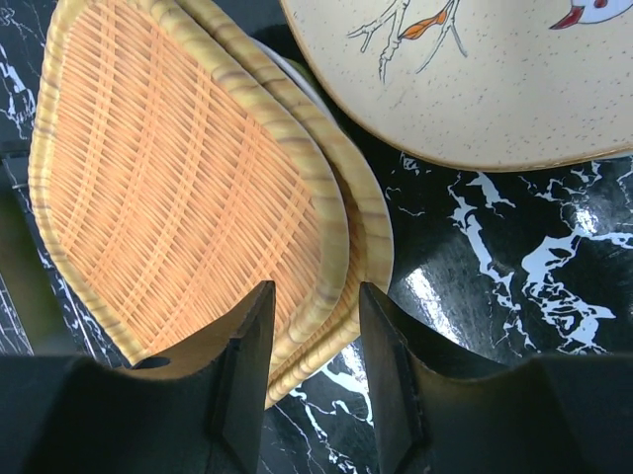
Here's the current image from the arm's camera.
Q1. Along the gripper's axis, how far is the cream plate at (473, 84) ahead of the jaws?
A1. 5.5 centimeters.

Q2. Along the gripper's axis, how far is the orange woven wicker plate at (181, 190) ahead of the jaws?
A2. 7.1 centimeters.

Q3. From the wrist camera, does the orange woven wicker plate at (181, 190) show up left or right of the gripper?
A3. Left.

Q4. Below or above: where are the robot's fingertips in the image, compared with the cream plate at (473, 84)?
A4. Below.

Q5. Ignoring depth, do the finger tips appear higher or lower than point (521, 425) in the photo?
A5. Higher.

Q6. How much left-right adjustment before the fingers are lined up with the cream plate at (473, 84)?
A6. Right: 5.9 centimeters.

